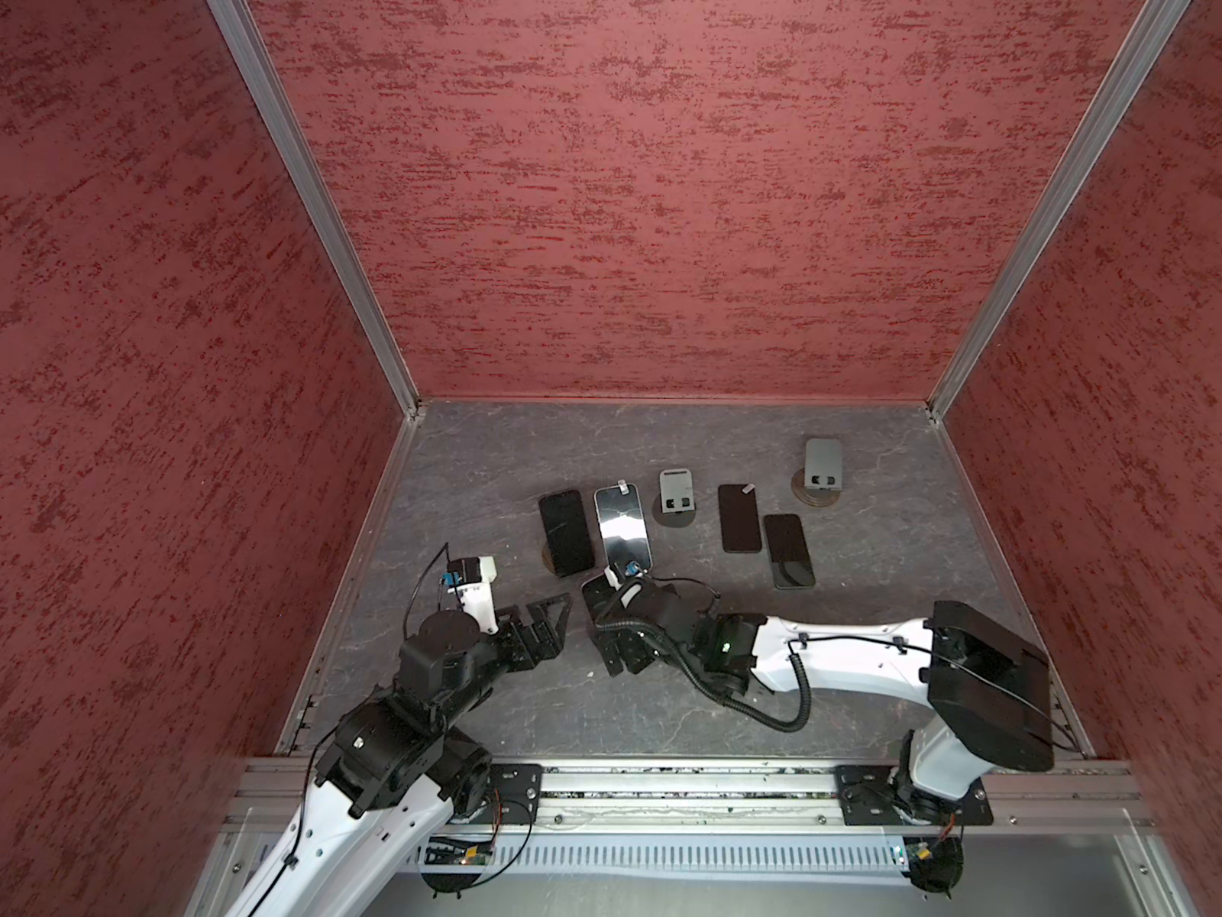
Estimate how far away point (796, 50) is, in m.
0.74
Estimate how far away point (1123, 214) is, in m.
0.79
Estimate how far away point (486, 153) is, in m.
0.85
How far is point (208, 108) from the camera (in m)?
0.70
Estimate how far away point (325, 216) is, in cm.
91.3
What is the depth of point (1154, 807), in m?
0.74
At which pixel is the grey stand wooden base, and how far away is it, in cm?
(818, 485), 102.7 cm
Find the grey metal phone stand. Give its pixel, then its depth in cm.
(675, 506), 100.5 cm
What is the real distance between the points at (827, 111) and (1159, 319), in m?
0.53
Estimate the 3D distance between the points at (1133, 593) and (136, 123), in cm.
136.2
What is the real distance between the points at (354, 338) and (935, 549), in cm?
115.8
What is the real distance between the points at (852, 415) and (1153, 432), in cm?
52.8
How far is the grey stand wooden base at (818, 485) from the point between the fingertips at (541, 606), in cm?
55.9
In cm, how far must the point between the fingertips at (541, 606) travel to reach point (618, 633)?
11.0
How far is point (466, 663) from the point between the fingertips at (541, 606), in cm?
19.9
